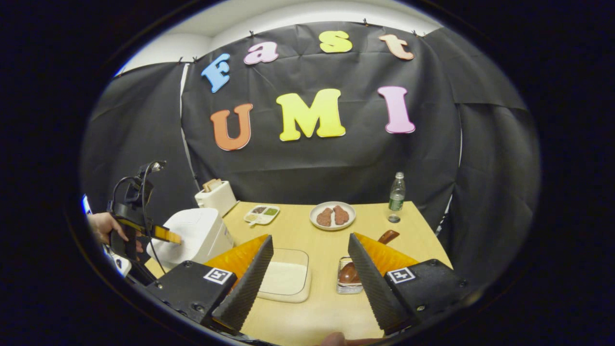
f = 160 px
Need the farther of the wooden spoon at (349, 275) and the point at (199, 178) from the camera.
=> point at (199, 178)
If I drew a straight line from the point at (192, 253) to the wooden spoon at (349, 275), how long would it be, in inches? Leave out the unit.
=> 15.1
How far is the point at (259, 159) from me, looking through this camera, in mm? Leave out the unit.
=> 899
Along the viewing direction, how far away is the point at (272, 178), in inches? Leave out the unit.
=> 35.9
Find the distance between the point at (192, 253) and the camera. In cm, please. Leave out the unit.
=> 24.1
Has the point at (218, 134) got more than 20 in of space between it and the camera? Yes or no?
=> yes
